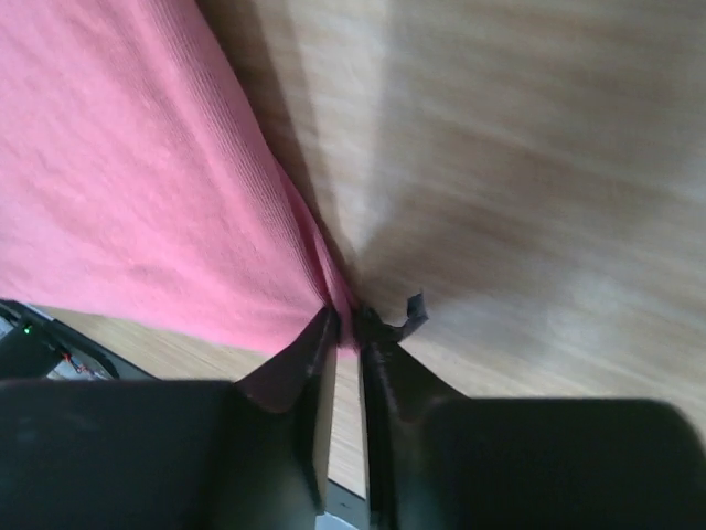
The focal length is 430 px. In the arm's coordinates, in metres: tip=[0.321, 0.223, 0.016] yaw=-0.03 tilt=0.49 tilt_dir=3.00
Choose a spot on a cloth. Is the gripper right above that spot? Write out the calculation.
Cloth: pixel (152, 212)
Going straight down, the gripper lands at: (346, 316)
Error right in the picture ≈ -0.074 m
Error up in the picture ≈ 0.023 m
Picture right, in the arm's axes = (cos(yaw), sin(yaw)) = (cos(-0.03), sin(-0.03)) = (1.000, -0.030)
Picture up, in the arm's axes = (-sin(yaw), cos(yaw)) = (0.030, 1.000)
Move = error right × picture right + error up × picture up = -0.074 × (1.000, -0.030) + 0.023 × (0.030, 1.000) = (-0.073, 0.025) m
Goal = tip + move = (0.321, 0.223) + (-0.073, 0.025) = (0.248, 0.248) m
Length of the move = √((-0.073)² + 0.025²) = 0.077 m
Lined up (within 0.02 m)? 0.077 ≥ 0.02, so no
